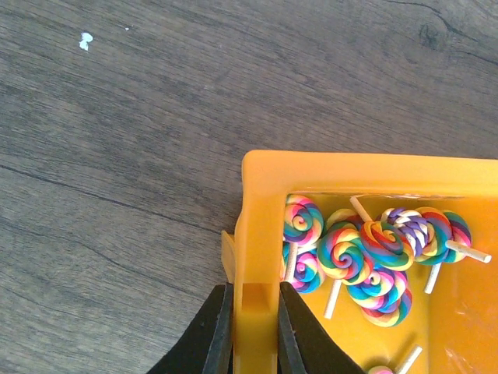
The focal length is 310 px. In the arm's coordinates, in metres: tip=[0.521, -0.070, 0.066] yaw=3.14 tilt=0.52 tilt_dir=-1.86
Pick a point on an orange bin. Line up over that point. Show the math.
Orange bin: at (452, 321)
Going straight down, the gripper lands at: (236, 268)
Error right in the picture: about 0.102 m
Error up in the picture: about -0.027 m
Picture right, in the arm's axes = (cos(yaw), sin(yaw)) = (cos(3.14), sin(3.14)) = (-1.000, 0.002)
Picture up, in the arm's axes = (-sin(yaw), cos(yaw)) = (-0.002, -1.000)
Move = error right * picture right + error up * picture up = 0.102 * (-1.000, 0.002) + (-0.027) * (-0.002, -1.000) = (-0.102, 0.027) m
Goal = tip + move = (0.521, -0.070) + (-0.102, 0.027) = (0.419, -0.043) m
Length of the move = sqrt((-0.102)^2 + 0.027^2) = 0.106 m
Lined up before moving (within 0.02 m)? 0.106 >= 0.02, so no
